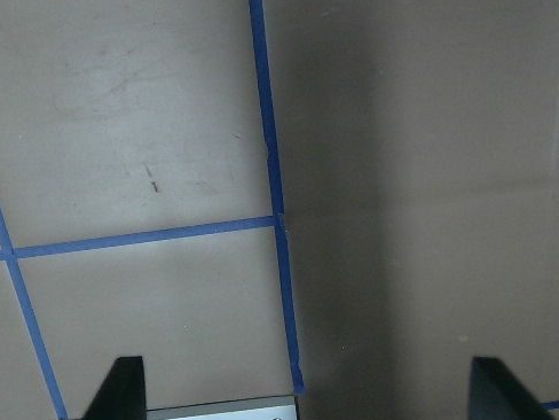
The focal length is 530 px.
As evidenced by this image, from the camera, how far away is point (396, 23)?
41.0 centimetres

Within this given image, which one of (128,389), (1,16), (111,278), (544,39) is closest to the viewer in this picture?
(128,389)

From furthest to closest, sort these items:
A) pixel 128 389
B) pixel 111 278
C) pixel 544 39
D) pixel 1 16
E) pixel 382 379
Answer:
pixel 382 379, pixel 111 278, pixel 544 39, pixel 1 16, pixel 128 389

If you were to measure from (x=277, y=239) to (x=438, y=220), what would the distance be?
142mm

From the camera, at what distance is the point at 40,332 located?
486 millimetres

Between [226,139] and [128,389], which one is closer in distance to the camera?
[128,389]

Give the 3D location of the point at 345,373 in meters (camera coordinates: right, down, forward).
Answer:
(0.064, 0.160, 0.529)

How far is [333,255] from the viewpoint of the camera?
480mm

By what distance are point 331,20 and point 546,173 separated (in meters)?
0.228

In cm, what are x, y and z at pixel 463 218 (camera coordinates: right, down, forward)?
(16.1, 0.7, 47.6)

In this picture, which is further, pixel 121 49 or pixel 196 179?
pixel 196 179

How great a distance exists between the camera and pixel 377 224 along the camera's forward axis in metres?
0.472

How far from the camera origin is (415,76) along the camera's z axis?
42.6cm

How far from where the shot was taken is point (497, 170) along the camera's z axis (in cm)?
46.1

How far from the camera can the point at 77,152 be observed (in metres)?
0.426

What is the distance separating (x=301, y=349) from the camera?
51.5 cm

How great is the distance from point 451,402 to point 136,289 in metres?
0.335

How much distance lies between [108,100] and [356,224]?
0.765 feet

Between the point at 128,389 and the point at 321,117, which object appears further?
the point at 321,117

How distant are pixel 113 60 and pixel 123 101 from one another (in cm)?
3.2

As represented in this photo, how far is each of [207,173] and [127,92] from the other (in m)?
0.091

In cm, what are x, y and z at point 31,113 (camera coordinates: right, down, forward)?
(-19.7, -7.7, 41.1)

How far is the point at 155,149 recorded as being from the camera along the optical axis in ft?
1.413
